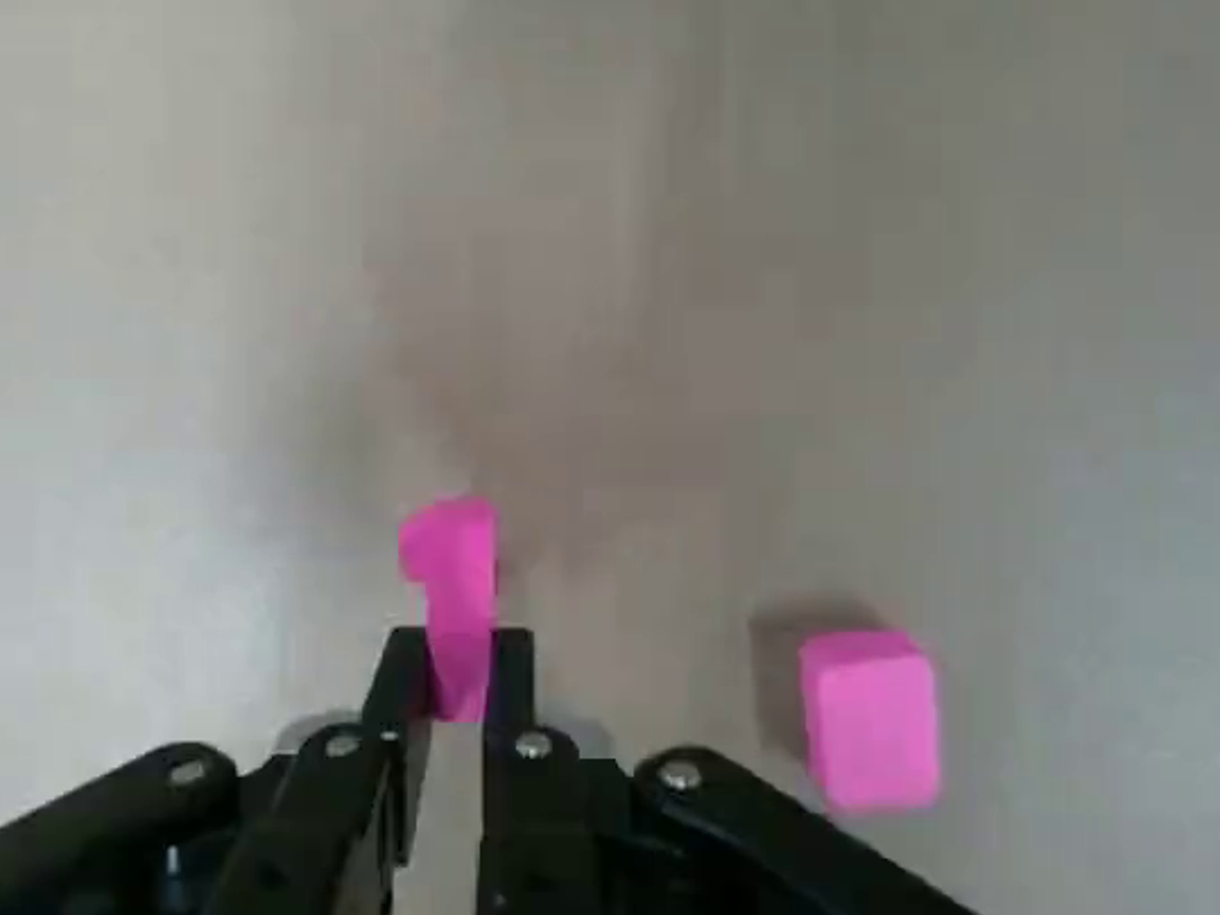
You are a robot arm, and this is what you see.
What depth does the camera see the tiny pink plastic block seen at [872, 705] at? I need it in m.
0.175
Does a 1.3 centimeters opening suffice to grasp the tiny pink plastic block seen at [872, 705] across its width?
no
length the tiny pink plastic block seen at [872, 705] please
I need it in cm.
3.6
